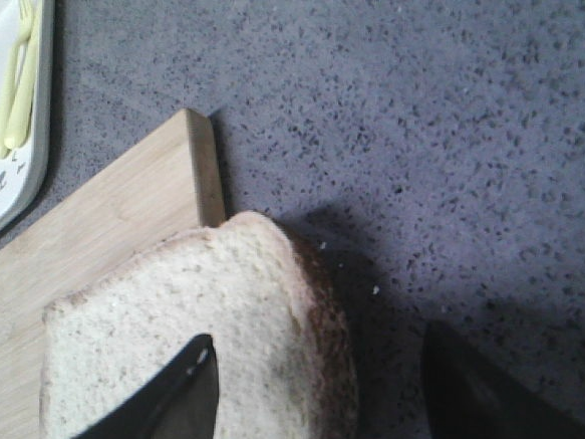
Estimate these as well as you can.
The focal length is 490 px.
Input: Is the robot's tool lined up with the cutting board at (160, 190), allowing 4 centimetres of error?
Output: No
Input: Is the robot's tool lined up with the bread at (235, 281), allowing 4 centimetres of error?
Output: Yes
Input: Robot, how far forward along the gripper's axis is the plate at (28, 173) from your fingertips? Report lengths in cm. Round it. Spell it out.
Output: Twenty-one centimetres
Input: How far should you strafe to line up with the plate at (28, 173)? Report lengths in cm. Round it. Spell it out.
Output: Left by nineteen centimetres
